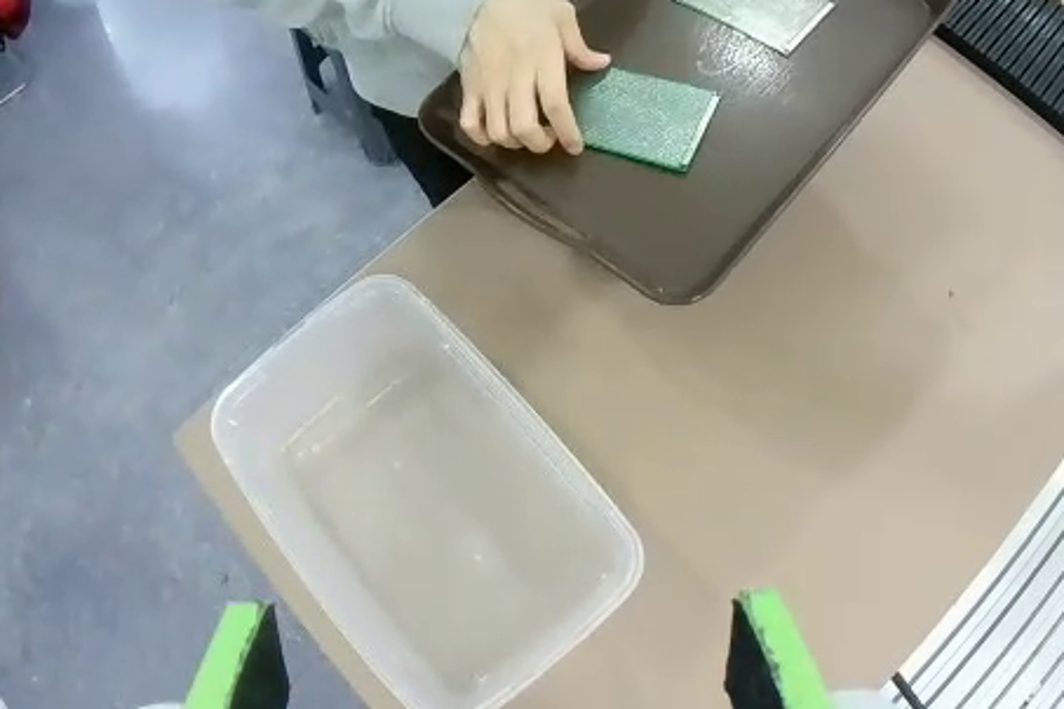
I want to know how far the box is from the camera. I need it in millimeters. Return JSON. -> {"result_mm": 673}
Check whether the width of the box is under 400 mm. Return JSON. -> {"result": true}
